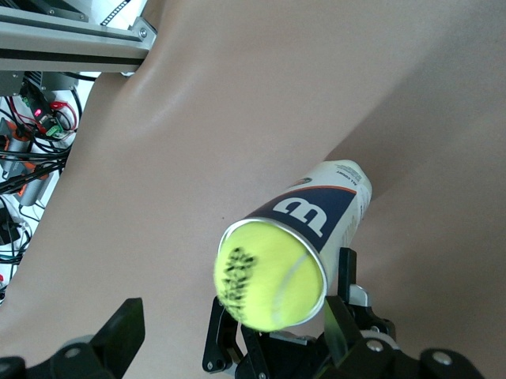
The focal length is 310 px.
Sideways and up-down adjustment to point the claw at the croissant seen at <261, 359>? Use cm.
not in view
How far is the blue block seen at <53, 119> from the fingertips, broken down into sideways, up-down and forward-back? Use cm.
not found
Work out how far the gripper fingertips are from the tall can. Use cm.
9.9
